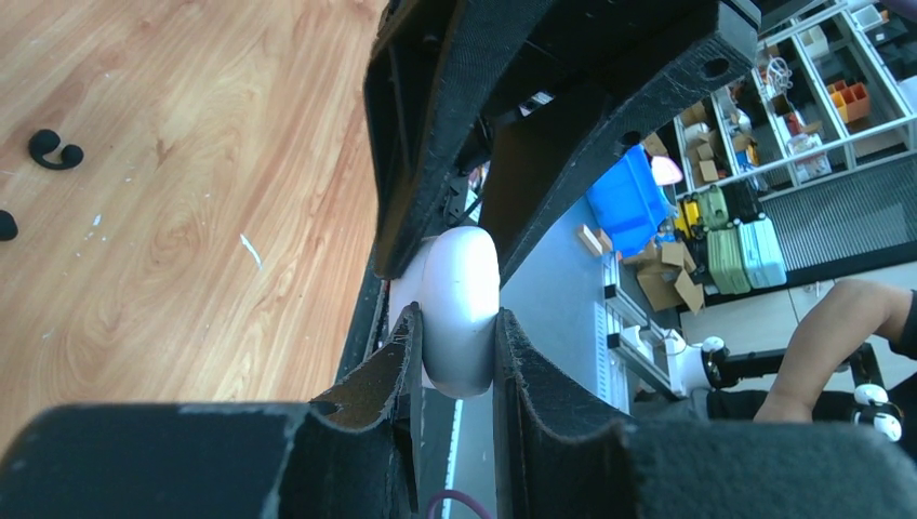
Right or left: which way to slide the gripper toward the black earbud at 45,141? left
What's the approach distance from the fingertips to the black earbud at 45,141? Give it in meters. ~0.163 meters
